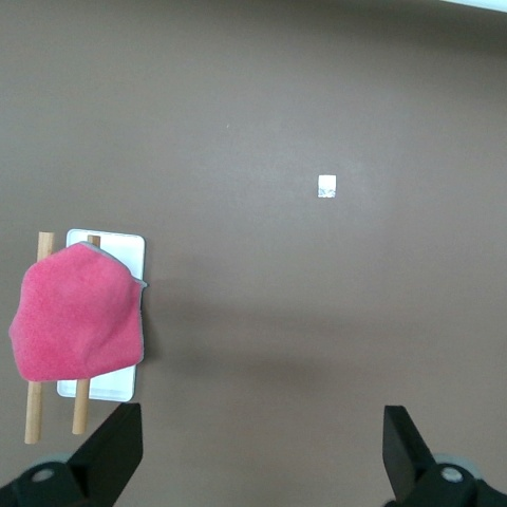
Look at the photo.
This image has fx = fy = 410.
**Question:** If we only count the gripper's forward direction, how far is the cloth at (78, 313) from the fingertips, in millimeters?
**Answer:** Roughly 290 millimeters.

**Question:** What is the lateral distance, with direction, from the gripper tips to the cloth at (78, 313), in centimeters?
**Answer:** 22.8 centimeters left, more or less.

